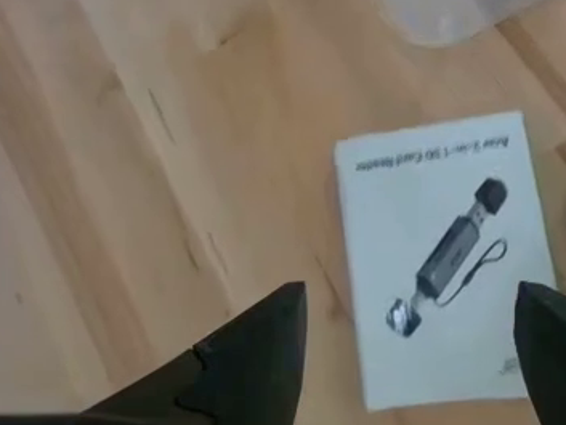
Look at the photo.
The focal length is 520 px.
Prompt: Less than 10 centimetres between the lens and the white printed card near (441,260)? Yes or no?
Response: No.

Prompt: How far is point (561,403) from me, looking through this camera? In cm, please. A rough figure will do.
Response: About 8 centimetres from the camera.

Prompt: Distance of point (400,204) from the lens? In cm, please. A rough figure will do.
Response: 22 centimetres from the camera.

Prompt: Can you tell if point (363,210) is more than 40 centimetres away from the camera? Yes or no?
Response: No.

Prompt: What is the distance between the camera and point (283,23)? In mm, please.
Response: Estimated at 278 millimetres.

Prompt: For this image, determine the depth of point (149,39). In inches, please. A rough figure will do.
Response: I'd estimate 12 inches.

